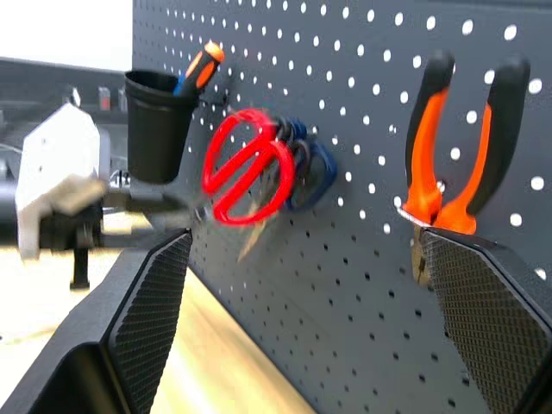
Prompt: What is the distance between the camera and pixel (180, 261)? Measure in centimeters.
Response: Pixel (180, 261) is at a depth of 9.6 cm.

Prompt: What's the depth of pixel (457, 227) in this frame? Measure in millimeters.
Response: In camera coordinates, pixel (457, 227) has a depth of 184 mm.

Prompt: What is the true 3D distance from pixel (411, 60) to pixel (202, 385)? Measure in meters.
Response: As the crow flies, pixel (411, 60) to pixel (202, 385) is 0.355 m.

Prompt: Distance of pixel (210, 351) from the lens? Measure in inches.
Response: Pixel (210, 351) has a depth from the camera of 15.6 in.

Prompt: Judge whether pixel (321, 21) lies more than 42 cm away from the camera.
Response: No.

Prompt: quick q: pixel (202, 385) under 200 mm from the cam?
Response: No.

